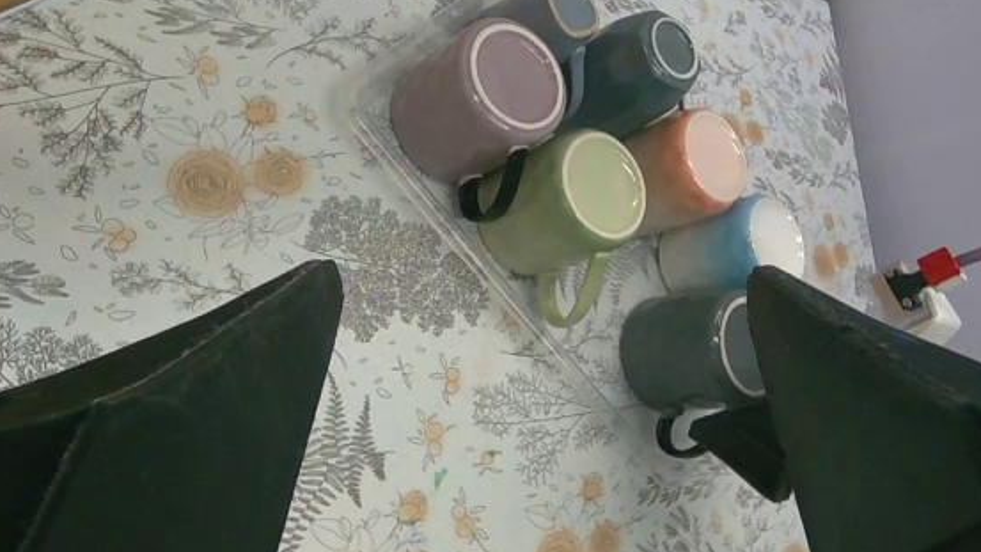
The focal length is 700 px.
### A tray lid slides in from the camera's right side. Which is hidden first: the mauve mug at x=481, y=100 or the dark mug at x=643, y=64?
The dark mug

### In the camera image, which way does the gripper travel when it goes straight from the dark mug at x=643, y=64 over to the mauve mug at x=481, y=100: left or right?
Left

